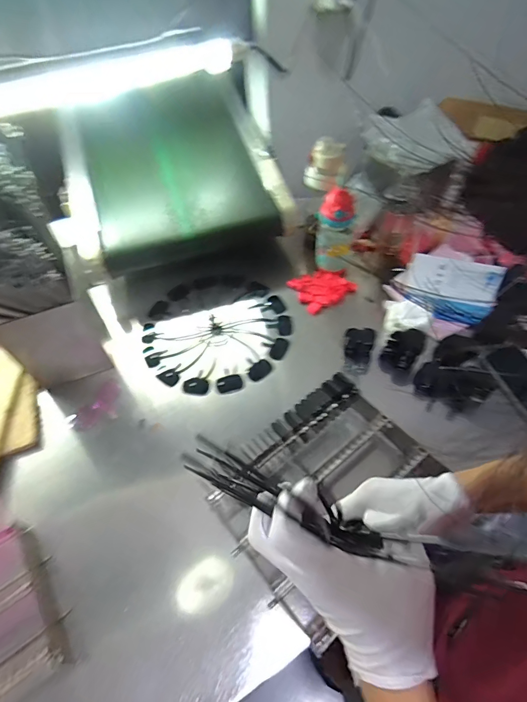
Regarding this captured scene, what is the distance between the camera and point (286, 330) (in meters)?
0.846

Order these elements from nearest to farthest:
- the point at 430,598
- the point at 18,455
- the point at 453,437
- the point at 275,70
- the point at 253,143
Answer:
the point at 430,598 < the point at 18,455 < the point at 453,437 < the point at 275,70 < the point at 253,143

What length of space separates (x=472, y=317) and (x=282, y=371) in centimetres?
42.7

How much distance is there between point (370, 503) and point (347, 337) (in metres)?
0.419

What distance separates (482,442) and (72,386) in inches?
32.28

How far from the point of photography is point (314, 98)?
0.886 meters

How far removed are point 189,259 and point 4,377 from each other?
0.455 meters

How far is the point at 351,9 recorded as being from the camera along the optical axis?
747mm

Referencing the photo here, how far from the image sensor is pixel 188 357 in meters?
0.824

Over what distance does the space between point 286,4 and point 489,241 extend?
73.0cm

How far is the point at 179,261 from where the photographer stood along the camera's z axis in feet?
2.974

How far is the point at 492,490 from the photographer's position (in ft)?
1.274

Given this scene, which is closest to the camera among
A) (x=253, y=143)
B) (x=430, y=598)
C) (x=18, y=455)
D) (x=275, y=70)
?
(x=430, y=598)

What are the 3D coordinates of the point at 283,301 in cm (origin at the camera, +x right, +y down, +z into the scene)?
(4.7, -11.5, 90.2)

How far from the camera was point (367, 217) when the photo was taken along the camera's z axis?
100.9cm

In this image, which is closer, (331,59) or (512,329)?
(512,329)

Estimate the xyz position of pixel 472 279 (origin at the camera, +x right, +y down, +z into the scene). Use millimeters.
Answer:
(433, -148, 804)

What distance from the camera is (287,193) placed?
924 millimetres

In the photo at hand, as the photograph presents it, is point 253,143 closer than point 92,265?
No

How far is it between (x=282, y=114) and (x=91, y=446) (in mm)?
889

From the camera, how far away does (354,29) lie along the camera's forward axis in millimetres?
783

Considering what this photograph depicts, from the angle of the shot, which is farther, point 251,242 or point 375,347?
point 251,242

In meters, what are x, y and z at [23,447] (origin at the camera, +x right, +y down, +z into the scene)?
(-0.436, 0.176, 0.703)
